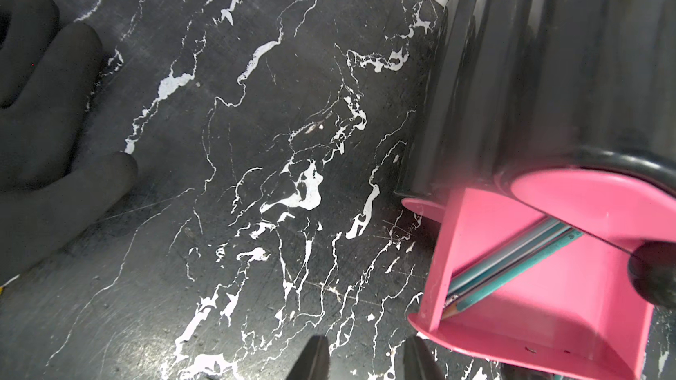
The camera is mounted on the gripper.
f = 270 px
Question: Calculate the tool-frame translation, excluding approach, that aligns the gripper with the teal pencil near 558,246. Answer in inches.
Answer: right 5.4 inches, then down 1.2 inches

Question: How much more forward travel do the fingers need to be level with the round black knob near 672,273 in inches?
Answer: 1.2 inches

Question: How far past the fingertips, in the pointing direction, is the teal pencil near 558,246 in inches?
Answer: 3.9 inches

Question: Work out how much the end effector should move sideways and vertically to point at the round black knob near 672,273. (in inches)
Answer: right 5.3 inches, then up 0.2 inches

